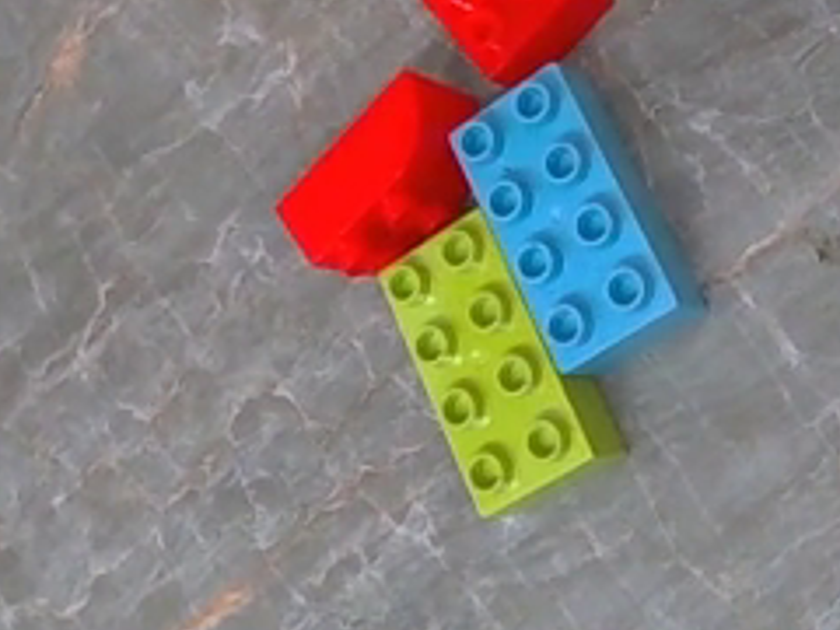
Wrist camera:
- longest extent of the light blue brick near 603,274: 6.4 cm
- longest extent of the lime green lego near 526,428: 6.2 cm
- true width of the light blue brick near 603,274: 3.3 cm
